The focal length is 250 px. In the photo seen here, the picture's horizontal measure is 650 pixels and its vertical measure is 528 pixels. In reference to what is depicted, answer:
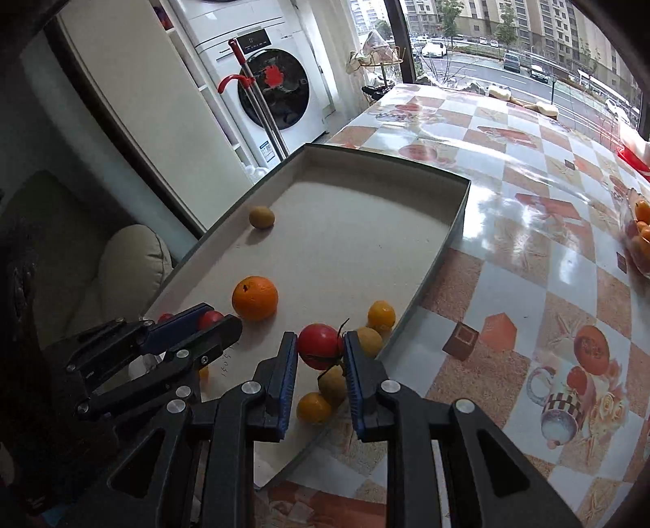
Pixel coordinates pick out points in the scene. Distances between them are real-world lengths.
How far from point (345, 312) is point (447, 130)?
32.1cm

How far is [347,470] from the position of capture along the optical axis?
12.8cm

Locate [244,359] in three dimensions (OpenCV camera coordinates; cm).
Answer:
(-6.0, 6.6, 18.9)

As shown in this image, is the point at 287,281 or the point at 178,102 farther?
the point at 178,102

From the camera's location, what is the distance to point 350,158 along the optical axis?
0.853 ft

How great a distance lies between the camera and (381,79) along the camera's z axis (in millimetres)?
1172

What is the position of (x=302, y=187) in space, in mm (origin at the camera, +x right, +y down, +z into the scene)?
(-20, -111, 291)

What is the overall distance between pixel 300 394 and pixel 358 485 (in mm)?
79

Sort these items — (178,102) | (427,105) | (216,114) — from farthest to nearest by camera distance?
(216,114), (178,102), (427,105)

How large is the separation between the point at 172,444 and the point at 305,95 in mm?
1593

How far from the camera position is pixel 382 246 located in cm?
21.2

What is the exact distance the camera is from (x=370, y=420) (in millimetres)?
68

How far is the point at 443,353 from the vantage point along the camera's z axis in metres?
0.153

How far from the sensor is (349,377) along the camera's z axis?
9.2 centimetres

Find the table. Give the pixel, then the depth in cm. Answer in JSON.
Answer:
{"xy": [508, 203], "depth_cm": 19.7}

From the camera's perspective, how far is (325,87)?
147.8 cm
